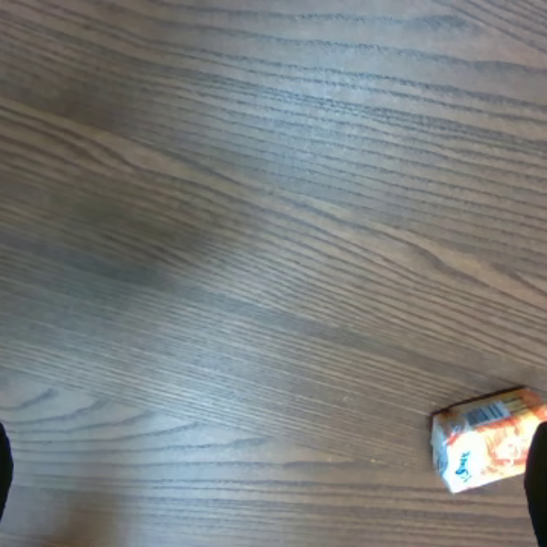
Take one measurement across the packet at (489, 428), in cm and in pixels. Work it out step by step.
True size: about 5.4 cm
Edges: (481, 399), (503, 477)
Size in pixels = sqrt((503 - 481)^2 + (477 - 399)^2) = 81 px
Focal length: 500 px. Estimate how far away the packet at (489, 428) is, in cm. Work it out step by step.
Distance = focal length * true size / size in pixels = 500 * 5.4 / 81 = 33.3 cm
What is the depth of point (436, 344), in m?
0.331
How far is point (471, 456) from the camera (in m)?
0.327
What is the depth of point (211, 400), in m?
0.325
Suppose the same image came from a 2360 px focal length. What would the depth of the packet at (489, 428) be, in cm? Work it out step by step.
Distance = focal length * true size / size in pixels = 2360 * 5.4 / 81 = 157.3 cm
